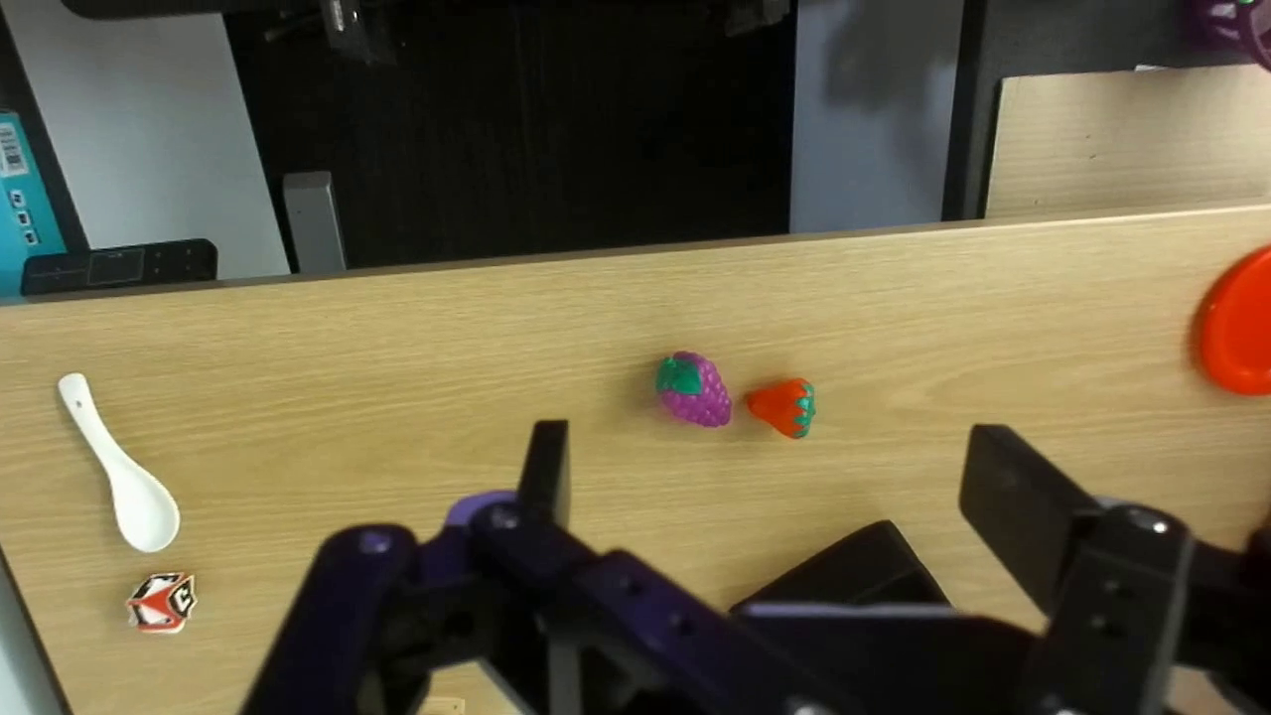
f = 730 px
The width of the strawberry toy @ 784,407 is 51 millimetres.
The camera sees the holder at a depth of 617 millimetres.
The distance from the purple berry toy @ 697,393 to the holder @ 855,568 is 226 millimetres.
